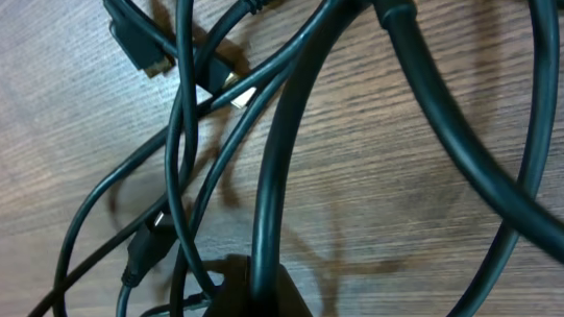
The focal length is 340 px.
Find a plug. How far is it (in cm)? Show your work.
Position in the image: (153, 240)
Edge pixels: (133, 237), (158, 261)
Size in the image = √((158 − 133)² + (261 − 237)²) = 35 px
Real size ≈ 1.7 cm
Distance from the camera = focal length × real size / size in the image = 340 × 1.7 / 35 = 16.5 cm
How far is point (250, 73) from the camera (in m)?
0.13
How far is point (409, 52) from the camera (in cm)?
6.5
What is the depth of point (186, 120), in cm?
13.4
